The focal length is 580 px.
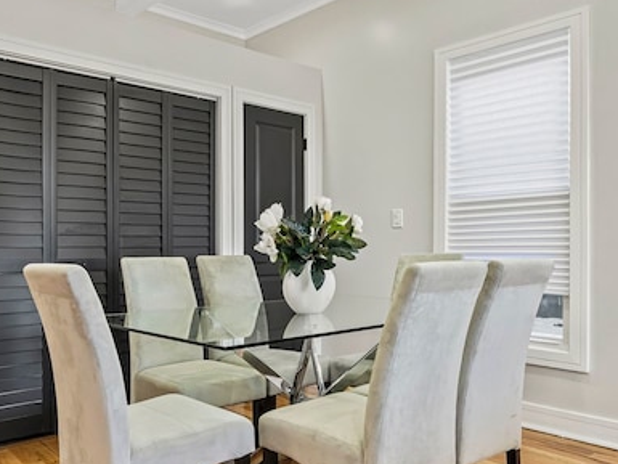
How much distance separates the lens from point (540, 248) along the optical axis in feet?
11.3

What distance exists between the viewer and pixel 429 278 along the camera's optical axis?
1615 mm

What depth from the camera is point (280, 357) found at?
2766 mm

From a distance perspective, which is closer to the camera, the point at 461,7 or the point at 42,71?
the point at 42,71

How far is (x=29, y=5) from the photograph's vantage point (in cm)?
292

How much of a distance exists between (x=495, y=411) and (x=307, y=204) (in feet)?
8.83

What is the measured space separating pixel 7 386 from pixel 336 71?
3160mm

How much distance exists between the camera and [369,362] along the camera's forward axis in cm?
272

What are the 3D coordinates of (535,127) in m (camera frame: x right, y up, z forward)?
(1.27, 0.59, 3.48)

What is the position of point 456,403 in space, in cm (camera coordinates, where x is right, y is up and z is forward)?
(47, -55, 192)

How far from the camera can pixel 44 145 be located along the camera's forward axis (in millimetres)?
2973

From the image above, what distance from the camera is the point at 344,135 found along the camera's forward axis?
175 inches

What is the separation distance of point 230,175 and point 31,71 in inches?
55.3

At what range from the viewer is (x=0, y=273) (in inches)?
111

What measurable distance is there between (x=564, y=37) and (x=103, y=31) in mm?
2542

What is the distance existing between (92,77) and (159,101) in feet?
1.50

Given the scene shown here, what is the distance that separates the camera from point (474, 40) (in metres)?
3.70

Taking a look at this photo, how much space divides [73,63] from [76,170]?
22.8 inches

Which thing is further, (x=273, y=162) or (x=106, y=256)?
(x=273, y=162)

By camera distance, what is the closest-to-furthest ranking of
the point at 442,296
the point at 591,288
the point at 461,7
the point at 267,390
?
the point at 442,296
the point at 267,390
the point at 591,288
the point at 461,7

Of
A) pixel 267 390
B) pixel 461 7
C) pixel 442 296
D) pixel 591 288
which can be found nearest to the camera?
pixel 442 296

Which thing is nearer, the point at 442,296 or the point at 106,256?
the point at 442,296

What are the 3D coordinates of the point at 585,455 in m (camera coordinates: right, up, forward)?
(1.36, -1.11, 3.02)
